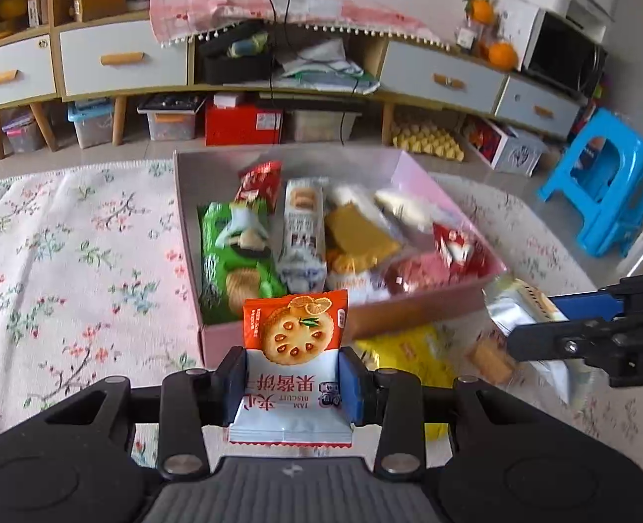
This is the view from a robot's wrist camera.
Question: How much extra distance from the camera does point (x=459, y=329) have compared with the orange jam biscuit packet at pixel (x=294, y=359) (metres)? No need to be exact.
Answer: 0.15 m

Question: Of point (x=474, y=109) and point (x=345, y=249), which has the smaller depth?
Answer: point (x=345, y=249)

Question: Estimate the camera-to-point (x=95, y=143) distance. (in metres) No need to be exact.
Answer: 0.94 m

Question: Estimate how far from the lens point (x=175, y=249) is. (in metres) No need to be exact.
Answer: 0.28 m

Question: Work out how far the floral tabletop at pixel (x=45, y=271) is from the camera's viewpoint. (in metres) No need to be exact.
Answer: 0.24 m

